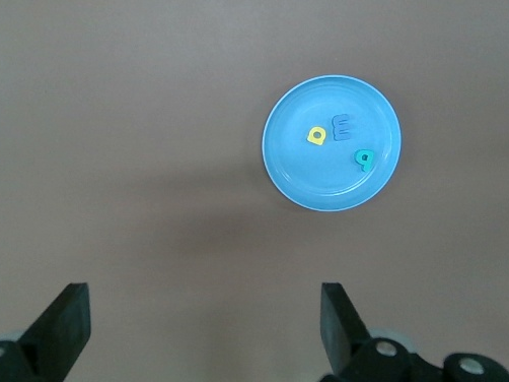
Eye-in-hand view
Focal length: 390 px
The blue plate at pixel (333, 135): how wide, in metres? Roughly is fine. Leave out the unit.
0.19
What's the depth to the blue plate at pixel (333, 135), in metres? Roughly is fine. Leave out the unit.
0.57
